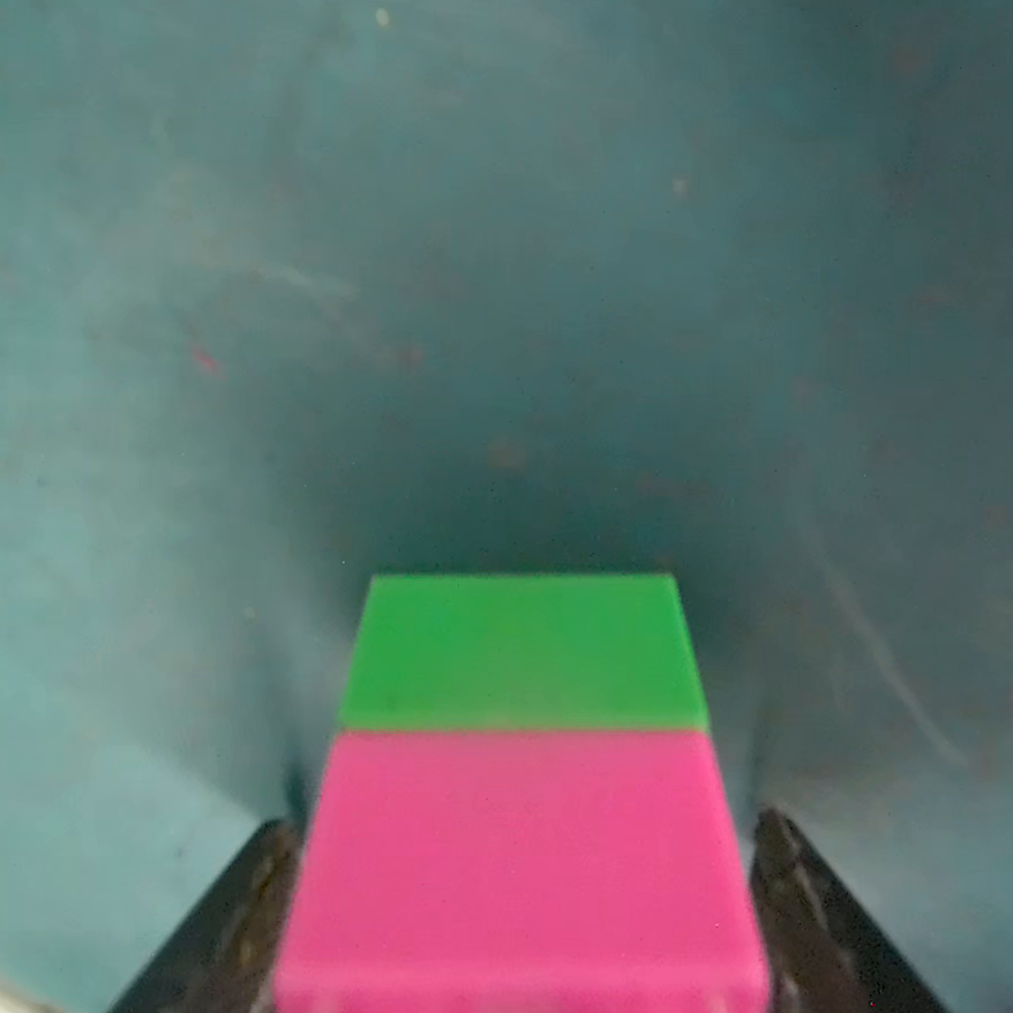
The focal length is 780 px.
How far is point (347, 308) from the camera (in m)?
0.071
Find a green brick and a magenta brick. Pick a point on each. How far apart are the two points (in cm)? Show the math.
Green brick: pixel (518, 655), depth ≈ 7.3 cm
Magenta brick: pixel (518, 888), depth ≈ 5.7 cm
Difference across the image ≈ 1.2 cm
Depth difference = 7.3 - 5.7 = 1.6 cm
Distance = sqrt(difference across the image^2 + depth difference^2) = sqrt(1.2^2 + 1.6^2) = 2.0 cm
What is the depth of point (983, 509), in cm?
7.8
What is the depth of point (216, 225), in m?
0.068
